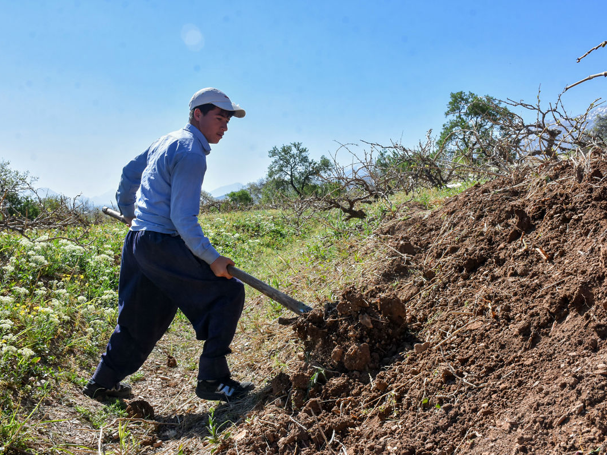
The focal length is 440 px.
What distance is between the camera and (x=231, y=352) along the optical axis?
2999 mm

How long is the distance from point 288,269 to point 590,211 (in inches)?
144

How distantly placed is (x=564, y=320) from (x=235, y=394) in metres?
2.07

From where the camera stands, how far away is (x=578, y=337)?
1.90 m

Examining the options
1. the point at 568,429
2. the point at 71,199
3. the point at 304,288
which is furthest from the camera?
the point at 71,199

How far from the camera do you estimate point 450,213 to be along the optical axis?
155 inches

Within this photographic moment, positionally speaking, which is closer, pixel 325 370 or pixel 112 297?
pixel 325 370

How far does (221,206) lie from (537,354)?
53.8 ft

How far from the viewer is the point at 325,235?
619 centimetres

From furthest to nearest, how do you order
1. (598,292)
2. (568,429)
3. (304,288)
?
(304,288) > (598,292) > (568,429)

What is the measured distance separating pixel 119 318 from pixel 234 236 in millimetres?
5930

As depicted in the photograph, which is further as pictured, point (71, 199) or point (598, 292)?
point (71, 199)

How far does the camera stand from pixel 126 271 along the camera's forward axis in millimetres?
3167

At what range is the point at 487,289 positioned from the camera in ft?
8.73

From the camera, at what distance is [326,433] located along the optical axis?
2287 millimetres

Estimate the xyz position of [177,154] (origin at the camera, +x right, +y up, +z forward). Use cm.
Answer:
(-83, 48, 291)

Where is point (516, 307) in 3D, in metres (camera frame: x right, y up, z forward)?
(1.14, -0.43, 2.34)

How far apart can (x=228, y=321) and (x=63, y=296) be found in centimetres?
261

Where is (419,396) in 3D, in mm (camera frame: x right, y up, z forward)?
(573, -836, 2162)

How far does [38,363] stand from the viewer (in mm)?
3524

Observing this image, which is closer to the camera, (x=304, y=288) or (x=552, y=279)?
(x=552, y=279)

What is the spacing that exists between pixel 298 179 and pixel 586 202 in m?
27.6

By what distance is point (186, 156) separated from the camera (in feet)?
9.48
